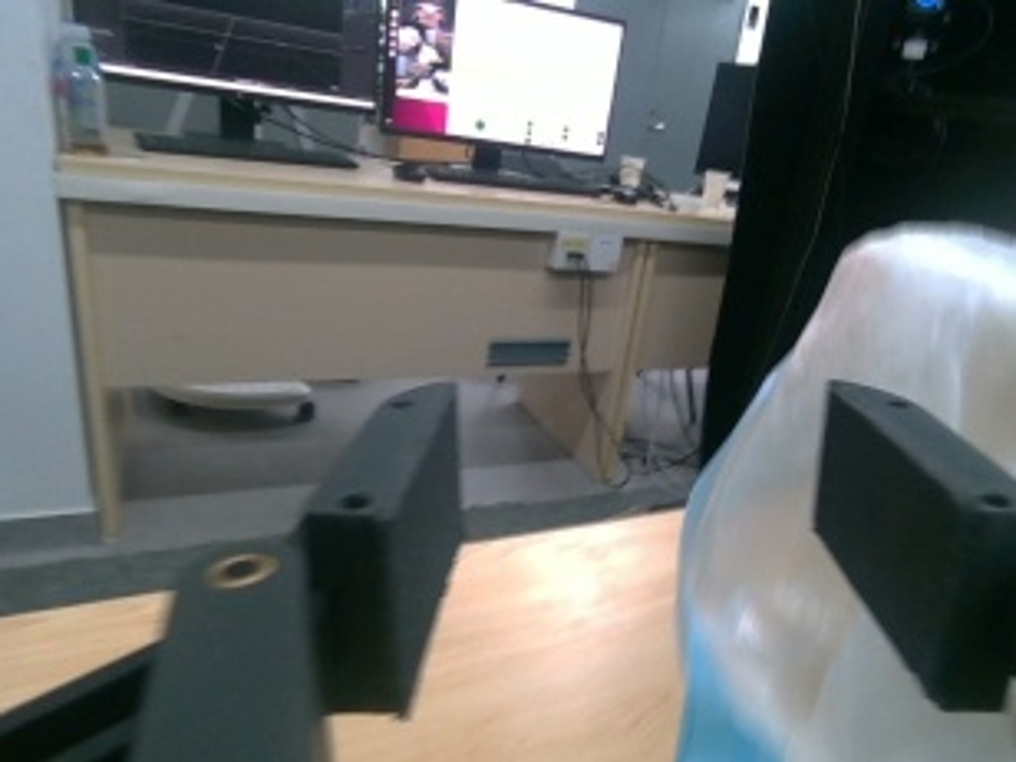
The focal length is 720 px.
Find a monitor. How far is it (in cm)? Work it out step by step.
Location: (503, 67)
Edges: (385, 81), (616, 90)
Apparent size = √((616 - 385)² + (90 - 81)²) = 231 px
Real size ≈ 58.3 cm
Distance = focal length × real size / apparent size = 720 × 58.3 / 231 = 181.7 cm
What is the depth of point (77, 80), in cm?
116.0
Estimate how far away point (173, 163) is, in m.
1.302
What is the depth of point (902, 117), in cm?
141.1
